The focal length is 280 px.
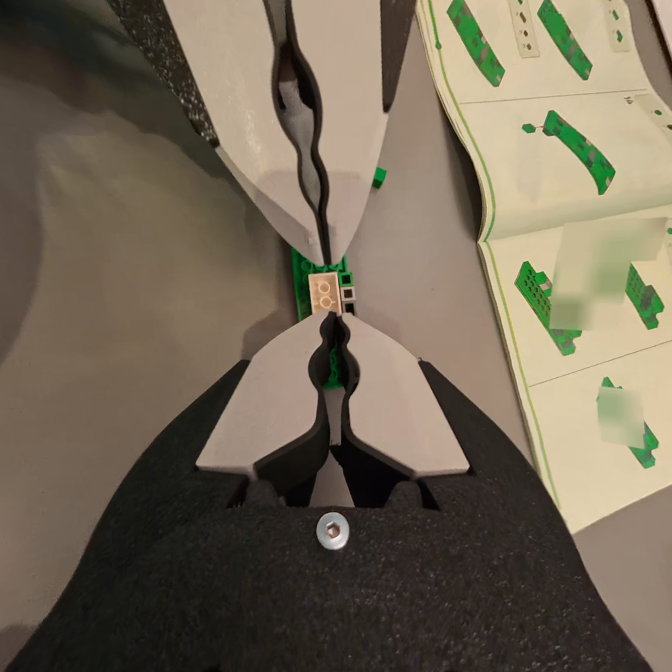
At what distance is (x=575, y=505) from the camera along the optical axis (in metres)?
0.189

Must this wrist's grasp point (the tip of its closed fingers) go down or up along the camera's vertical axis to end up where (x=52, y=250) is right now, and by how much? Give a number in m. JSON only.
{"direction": "up", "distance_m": 0.036}

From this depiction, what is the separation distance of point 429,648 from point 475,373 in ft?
0.555

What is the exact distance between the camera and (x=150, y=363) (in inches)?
6.07

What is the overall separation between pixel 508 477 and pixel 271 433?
55 mm

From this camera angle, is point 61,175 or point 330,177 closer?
point 330,177

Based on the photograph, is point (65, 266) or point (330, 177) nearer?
point (330, 177)

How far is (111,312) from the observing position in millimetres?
153

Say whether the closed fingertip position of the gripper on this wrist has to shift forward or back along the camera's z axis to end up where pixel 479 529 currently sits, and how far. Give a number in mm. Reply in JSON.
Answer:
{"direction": "back", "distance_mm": 94}

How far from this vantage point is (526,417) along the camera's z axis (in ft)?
0.615

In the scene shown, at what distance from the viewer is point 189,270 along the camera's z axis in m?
0.161

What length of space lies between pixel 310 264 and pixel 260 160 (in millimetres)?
70

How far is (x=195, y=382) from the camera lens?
0.516ft

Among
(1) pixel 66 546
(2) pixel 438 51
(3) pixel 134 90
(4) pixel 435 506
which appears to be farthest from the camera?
(2) pixel 438 51

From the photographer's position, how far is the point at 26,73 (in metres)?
0.153

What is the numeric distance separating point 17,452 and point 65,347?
55 mm

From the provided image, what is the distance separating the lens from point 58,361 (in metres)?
0.147

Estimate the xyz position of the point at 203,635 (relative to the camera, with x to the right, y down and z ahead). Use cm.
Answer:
(-1.8, 4.1, 3.9)

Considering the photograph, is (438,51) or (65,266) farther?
(438,51)

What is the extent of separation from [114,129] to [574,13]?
1.114 ft

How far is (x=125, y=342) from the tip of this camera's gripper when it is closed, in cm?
11.6

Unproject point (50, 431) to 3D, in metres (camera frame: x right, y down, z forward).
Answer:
(-0.146, 0.049, 0.144)

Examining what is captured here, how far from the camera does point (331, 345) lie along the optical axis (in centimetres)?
12.6

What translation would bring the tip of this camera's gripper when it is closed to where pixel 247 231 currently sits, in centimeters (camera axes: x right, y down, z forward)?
(-5.3, -5.3, 2.4)

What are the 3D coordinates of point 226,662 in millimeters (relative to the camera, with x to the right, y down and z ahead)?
(-14, 42, 37)

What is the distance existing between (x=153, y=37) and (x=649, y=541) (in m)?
0.376

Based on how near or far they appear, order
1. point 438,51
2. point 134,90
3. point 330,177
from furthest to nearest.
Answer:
1. point 438,51
2. point 134,90
3. point 330,177
